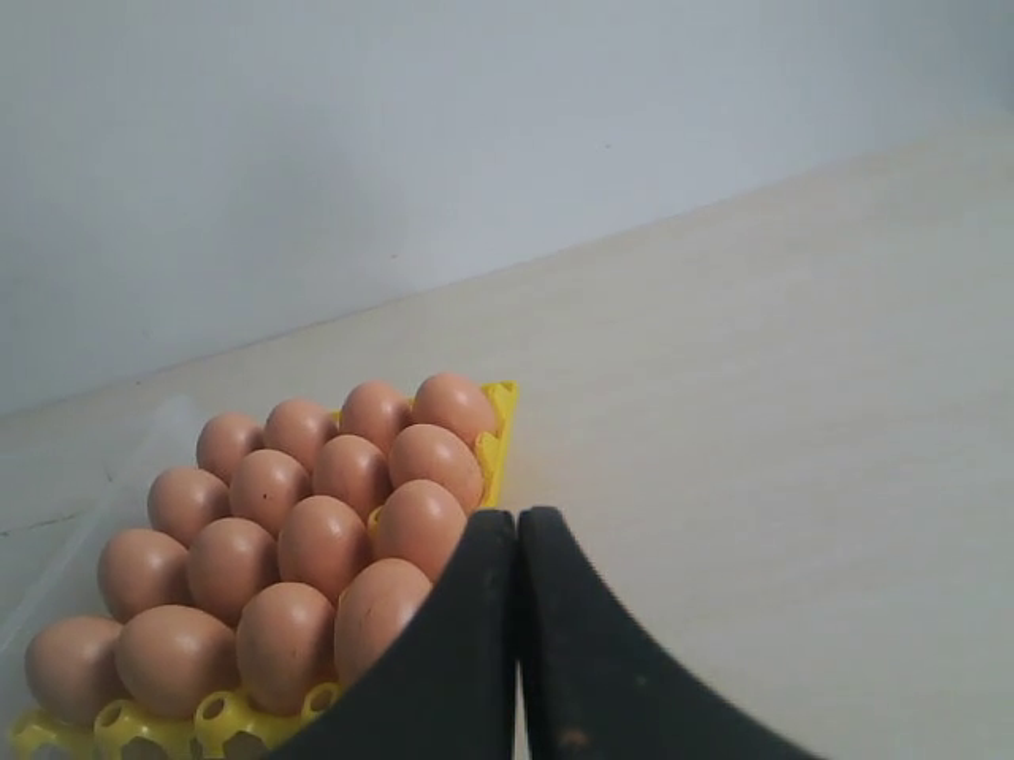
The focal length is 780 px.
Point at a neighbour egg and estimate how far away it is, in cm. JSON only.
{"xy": [428, 452], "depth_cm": 36.9}
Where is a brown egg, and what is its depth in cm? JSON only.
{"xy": [72, 676], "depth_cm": 32.8}
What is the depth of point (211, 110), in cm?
62.8
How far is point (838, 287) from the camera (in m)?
0.517
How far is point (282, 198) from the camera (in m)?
0.670
